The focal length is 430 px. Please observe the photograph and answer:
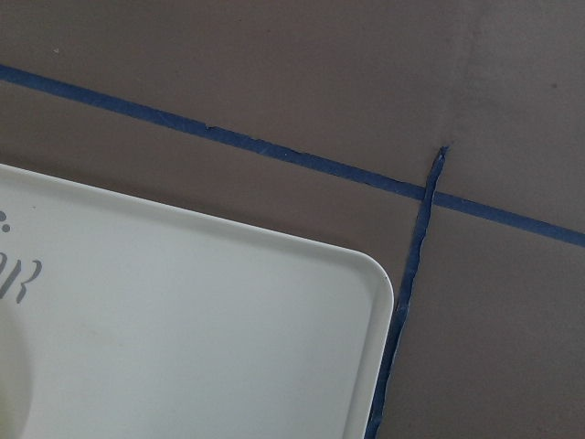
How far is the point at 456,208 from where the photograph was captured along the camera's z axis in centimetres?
31.4

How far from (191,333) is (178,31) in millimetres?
206

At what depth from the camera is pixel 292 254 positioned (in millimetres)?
294

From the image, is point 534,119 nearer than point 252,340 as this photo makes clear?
No

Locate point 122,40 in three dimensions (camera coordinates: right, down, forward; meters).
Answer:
(-0.115, -0.123, 0.288)

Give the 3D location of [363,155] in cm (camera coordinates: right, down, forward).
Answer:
(5.1, -4.8, 30.7)

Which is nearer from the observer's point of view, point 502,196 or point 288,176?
point 288,176

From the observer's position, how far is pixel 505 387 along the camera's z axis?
1.033ft

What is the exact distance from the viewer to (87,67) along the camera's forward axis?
0.284 metres

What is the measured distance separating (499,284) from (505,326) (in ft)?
0.104

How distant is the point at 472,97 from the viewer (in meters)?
0.318

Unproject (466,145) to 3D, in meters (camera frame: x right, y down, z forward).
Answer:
(0.129, -0.057, 0.317)

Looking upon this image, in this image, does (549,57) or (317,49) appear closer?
(317,49)

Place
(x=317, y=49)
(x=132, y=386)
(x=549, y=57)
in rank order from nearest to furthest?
1. (x=132, y=386)
2. (x=317, y=49)
3. (x=549, y=57)

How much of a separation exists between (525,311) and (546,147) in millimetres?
126

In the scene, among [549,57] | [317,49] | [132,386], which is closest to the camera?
[132,386]

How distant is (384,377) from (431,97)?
8.13 inches

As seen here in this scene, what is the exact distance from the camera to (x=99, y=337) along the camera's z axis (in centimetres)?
27.7

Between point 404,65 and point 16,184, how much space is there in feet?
0.912

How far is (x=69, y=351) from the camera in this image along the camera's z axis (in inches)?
10.80

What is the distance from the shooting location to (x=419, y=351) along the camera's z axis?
1.008 ft

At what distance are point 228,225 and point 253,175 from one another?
0.040 metres

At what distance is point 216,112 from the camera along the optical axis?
0.965 feet
